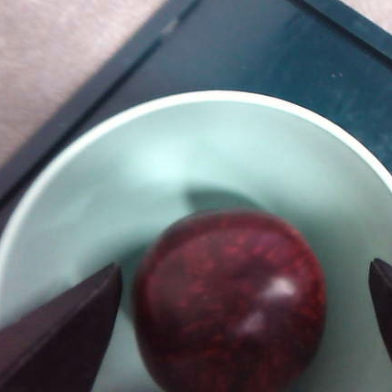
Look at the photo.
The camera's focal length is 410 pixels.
Q1. What lateral correction lines the TCP up with the plum at pixel (232, 304)?
A1. Left: 0.005 metres.

Q2. Compared with the jaws, is the bowl at pixel (86, 201) on the left or the right?
A2. Left.

Q3. Which vertical way does the arm shift, in its camera's picture, to aim straight at the bowl at pixel (86, 201)?
A3. Up.

Q4. How far does the arm still need to advance before the fingertips are even with the bowl at pixel (86, 201)?
A4. ~0.016 metres.

